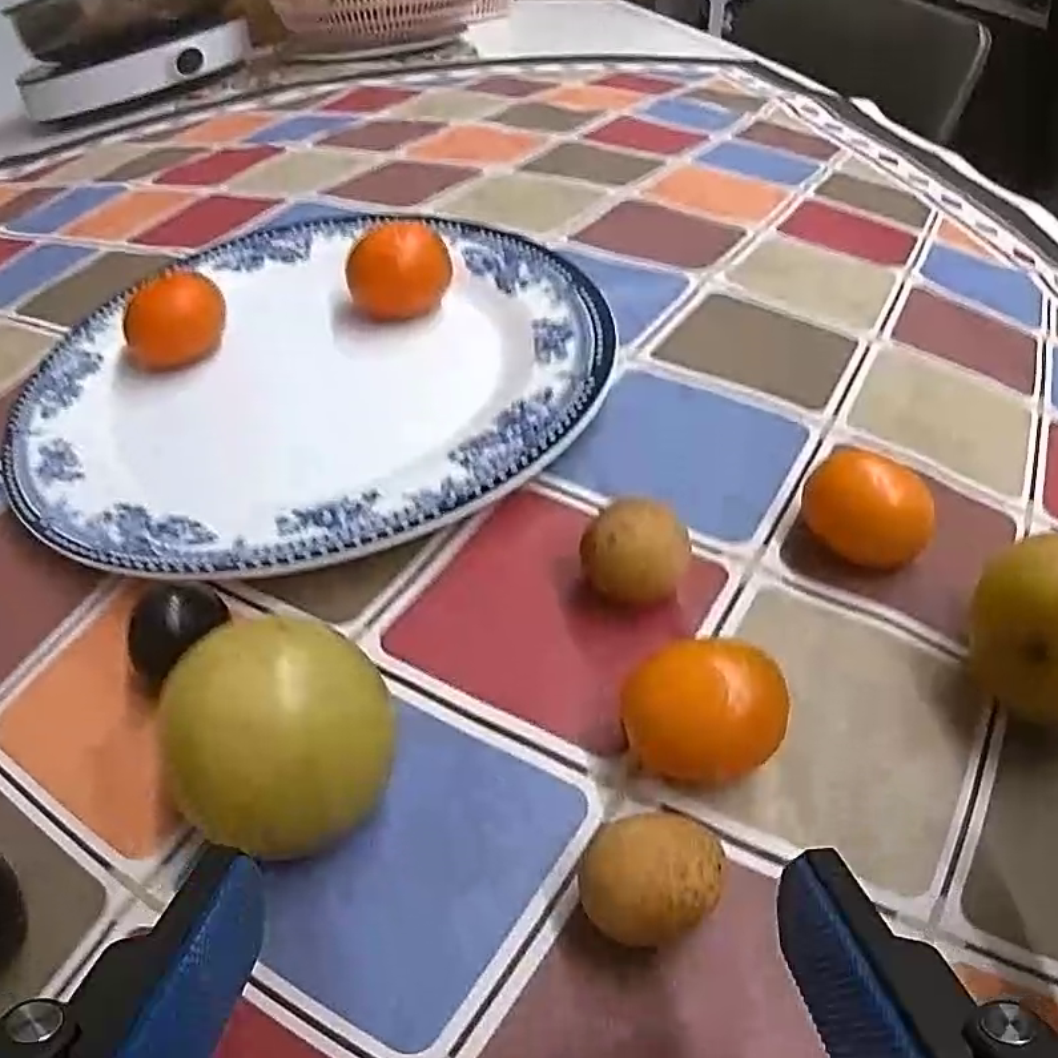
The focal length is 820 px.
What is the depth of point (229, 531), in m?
0.210
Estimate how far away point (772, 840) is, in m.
0.166
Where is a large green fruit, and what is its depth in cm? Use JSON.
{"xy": [274, 716], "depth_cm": 14.1}
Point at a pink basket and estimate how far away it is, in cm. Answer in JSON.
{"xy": [385, 1], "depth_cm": 56.0}
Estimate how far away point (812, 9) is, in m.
0.641
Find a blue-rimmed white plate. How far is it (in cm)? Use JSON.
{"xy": [333, 434], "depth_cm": 24.6}
